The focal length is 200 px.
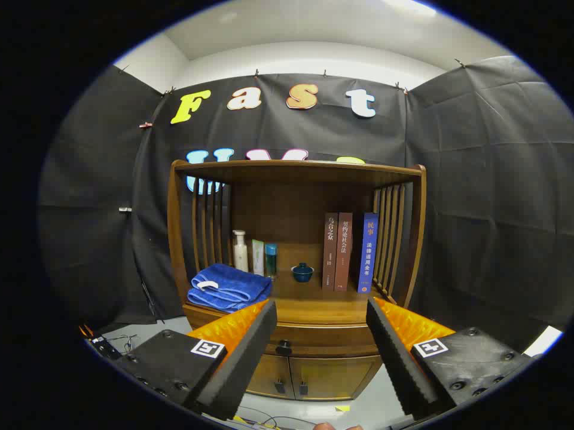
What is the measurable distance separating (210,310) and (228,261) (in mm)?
311

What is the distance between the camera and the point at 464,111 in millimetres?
519

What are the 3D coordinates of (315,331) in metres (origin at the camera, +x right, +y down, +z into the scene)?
(0.050, 0.285, 0.347)

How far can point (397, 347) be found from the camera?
0.200 ft

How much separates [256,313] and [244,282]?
0.384m

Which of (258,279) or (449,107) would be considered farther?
(449,107)

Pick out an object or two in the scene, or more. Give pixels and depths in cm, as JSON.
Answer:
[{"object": "countertop", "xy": [318, 304], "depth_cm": 45.3}, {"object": "dark knob", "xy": [284, 347], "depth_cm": 34.8}, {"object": "wooden cabinet", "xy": [297, 239], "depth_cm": 71.2}, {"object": "small lidded cup", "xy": [302, 272], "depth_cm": 59.6}, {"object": "folded blue towel", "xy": [228, 288], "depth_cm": 43.9}]

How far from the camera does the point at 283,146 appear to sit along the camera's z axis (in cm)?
105.8

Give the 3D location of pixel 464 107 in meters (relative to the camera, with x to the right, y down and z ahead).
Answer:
(0.839, -0.666, 0.512)

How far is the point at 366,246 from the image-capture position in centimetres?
49.5

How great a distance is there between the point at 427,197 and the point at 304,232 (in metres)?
0.700

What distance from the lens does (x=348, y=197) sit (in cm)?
68.0

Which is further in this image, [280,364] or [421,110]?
[421,110]

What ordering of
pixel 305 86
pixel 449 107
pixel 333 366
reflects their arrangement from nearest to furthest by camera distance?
pixel 333 366 < pixel 449 107 < pixel 305 86

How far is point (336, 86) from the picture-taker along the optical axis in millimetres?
1018

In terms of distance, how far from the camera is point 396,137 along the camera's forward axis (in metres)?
1.003

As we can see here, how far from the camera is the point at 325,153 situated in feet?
3.424

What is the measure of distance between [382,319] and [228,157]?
45.85 inches
